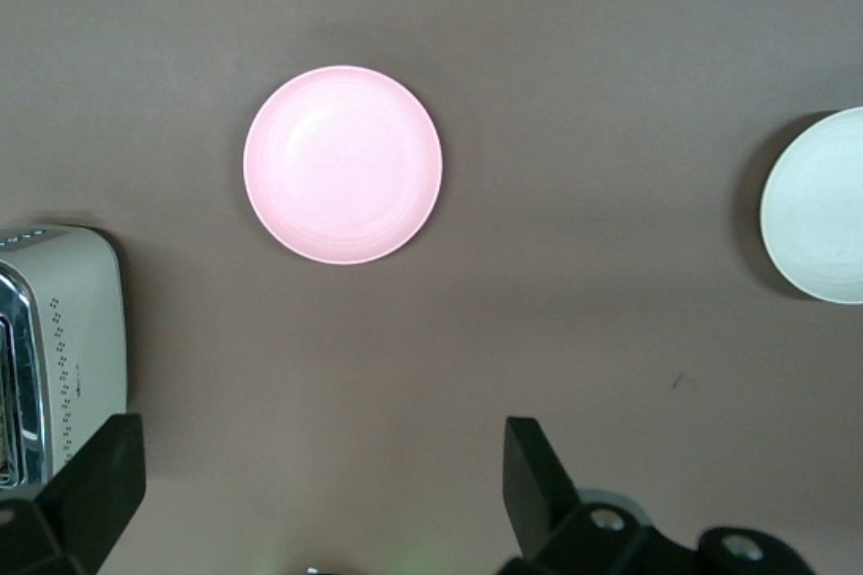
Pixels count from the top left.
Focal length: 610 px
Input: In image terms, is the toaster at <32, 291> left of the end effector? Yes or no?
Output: yes
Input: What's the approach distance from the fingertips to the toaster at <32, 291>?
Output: around 33.3 cm
